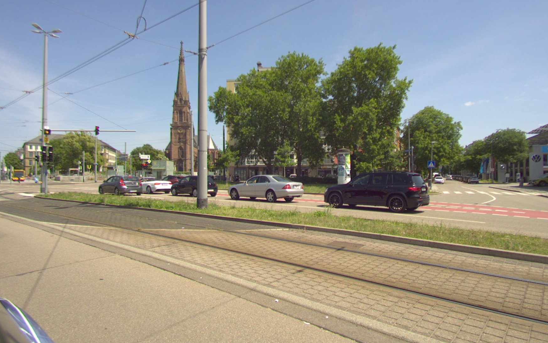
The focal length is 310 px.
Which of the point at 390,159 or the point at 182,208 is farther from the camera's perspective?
the point at 390,159

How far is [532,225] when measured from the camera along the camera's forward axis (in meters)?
9.50

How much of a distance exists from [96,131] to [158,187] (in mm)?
10532

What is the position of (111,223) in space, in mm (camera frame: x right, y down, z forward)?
(-5156, 1583, 10073)

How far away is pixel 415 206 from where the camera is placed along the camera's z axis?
12124mm

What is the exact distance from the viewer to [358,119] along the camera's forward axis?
3694cm

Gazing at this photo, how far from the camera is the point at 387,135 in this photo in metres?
40.6

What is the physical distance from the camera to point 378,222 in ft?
29.0

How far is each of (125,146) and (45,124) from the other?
165 ft

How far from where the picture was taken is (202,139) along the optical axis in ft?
40.0

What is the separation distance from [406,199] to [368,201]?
5.07ft

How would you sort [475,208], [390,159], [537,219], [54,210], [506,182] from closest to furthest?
[537,219]
[54,210]
[475,208]
[390,159]
[506,182]

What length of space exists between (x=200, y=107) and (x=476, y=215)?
11372 mm

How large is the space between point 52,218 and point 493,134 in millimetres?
75871

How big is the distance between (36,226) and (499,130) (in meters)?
78.7

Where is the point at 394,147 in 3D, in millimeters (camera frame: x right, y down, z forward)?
(16665, -3212, 43339)

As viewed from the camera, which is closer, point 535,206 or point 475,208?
point 475,208

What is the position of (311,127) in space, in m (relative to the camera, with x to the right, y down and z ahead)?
(4.94, -5.56, 40.93)

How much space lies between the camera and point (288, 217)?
32.0 ft

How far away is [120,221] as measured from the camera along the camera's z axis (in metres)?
10.3

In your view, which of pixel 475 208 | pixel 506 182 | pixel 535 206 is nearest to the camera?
pixel 475 208

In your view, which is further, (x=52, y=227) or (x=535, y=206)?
(x=535, y=206)

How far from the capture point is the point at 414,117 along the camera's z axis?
2950 inches
